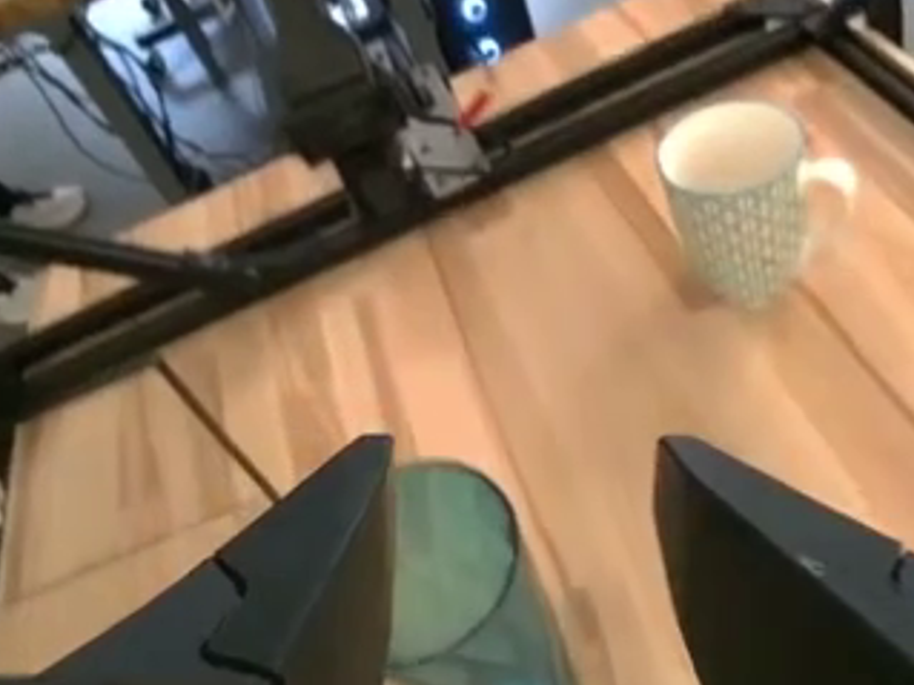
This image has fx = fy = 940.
Prompt: I need the width of the white patterned mug.
a. 3 cm
b. 6 cm
c. 12 cm
Response: c.

